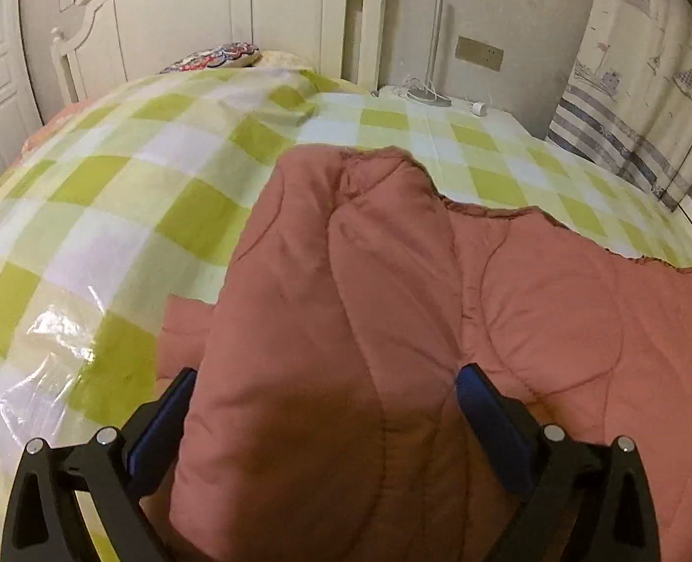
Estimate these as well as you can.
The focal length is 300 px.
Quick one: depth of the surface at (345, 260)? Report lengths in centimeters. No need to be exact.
Approximately 11 centimeters.
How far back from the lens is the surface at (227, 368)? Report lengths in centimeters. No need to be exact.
Approximately 8 centimeters.
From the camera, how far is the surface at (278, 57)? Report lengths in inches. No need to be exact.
Approximately 30 inches.
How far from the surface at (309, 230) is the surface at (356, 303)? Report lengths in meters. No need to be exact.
Approximately 0.03 meters.
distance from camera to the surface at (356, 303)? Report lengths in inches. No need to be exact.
Approximately 4 inches.
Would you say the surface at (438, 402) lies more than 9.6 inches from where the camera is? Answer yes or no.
No.
